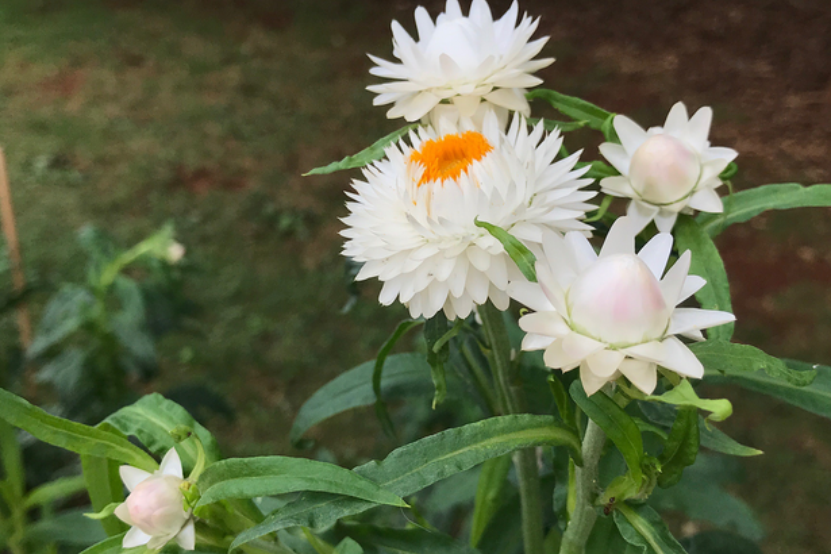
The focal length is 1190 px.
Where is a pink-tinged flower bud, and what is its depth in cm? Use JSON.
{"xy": [618, 301], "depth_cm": 25.0}
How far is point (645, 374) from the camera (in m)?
0.25
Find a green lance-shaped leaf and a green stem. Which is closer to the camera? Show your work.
Green lance-shaped leaf: at (422, 466), depth ~ 27.7 cm
Green stem: at (520, 456), depth ~ 34.3 cm
Comparison: 27.7 < 34.3
Closer: green lance-shaped leaf
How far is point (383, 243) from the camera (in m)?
0.29
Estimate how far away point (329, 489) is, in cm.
27.0
